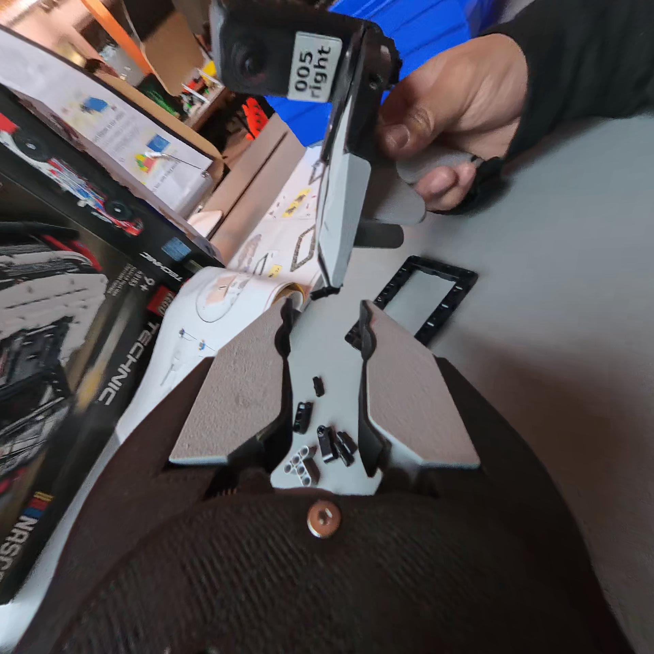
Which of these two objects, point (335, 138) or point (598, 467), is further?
point (335, 138)

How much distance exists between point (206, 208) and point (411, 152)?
607mm

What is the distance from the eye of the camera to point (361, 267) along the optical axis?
0.26 meters

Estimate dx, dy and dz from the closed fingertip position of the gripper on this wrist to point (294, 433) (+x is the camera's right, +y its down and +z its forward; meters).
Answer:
(-0.024, 0.095, 0.054)

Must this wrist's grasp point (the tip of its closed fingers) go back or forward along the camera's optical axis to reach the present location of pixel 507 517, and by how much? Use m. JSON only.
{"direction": "back", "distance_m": 0.099}

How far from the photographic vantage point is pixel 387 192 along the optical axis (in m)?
0.16

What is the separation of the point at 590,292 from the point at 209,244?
16.56 inches

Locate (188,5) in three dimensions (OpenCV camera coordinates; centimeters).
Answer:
(-85.0, -198.0, 168.8)

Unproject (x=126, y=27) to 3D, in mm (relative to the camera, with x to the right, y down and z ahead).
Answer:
(-3123, -4662, 4275)

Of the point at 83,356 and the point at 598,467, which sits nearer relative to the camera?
the point at 598,467

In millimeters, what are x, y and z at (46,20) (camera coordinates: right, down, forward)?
(-4368, -4760, 4267)

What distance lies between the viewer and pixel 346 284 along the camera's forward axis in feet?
0.84

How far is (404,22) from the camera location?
292 mm

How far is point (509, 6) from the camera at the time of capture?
349 mm

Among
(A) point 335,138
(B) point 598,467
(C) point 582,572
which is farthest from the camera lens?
(A) point 335,138

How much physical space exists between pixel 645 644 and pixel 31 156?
51.2 cm

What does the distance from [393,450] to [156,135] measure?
618mm

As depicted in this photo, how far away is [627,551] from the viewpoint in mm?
102

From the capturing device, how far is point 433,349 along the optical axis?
182 millimetres

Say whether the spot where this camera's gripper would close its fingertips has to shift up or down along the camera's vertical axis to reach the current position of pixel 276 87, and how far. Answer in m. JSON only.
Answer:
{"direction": "up", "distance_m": 0.150}

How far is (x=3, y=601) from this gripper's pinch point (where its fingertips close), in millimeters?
462

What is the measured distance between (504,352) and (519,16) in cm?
20.5

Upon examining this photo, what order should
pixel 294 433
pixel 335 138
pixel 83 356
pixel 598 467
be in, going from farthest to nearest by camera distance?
pixel 83 356 → pixel 294 433 → pixel 335 138 → pixel 598 467

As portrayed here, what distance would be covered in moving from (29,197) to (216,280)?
0.654 ft

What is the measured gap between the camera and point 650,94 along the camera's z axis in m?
0.17

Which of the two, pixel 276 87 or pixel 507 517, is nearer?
pixel 507 517

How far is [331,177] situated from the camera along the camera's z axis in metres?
0.15
